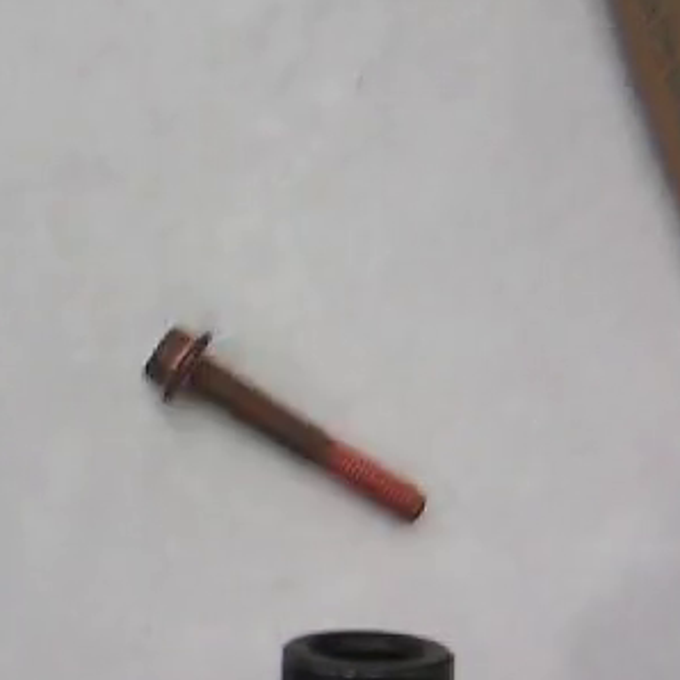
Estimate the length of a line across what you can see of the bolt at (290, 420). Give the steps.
Real size ≈ 7.3 cm
Endpoints: (153, 349), (419, 486)
Size in the image = √((419 − 153)² + (486 − 349)²) = 299 px
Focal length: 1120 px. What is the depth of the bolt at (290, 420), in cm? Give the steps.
Distance from the camera = focal length × real size ÷ size in the image = 1120 × 7.3 ÷ 299 = 27.3 cm
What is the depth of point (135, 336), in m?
0.277
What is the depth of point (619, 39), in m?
0.292
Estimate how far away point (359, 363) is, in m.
0.282
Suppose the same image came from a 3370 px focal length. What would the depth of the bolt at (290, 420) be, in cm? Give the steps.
Distance from the camera = focal length × real size ÷ size in the image = 3370 × 7.3 ÷ 299 = 82.3 cm
